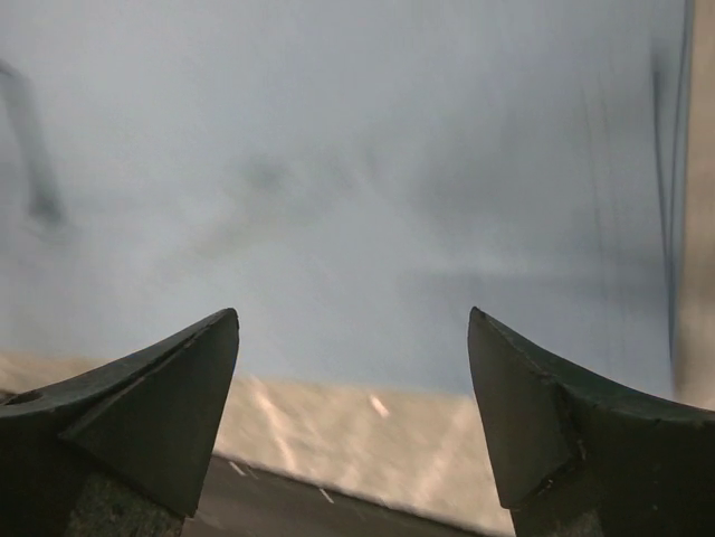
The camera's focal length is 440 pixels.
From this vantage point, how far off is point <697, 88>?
The z-distance from the camera to point <697, 88> is 159 mm.

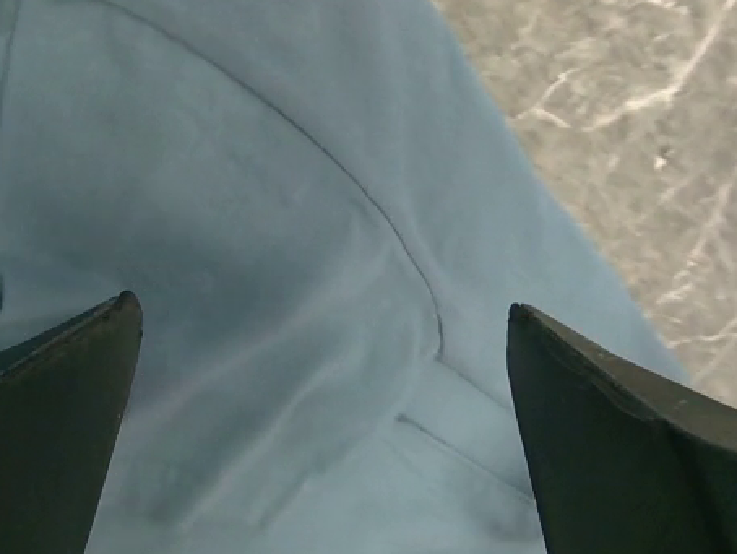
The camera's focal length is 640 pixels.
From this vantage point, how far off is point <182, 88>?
The z-distance from the camera to point <182, 88> is 216 mm.

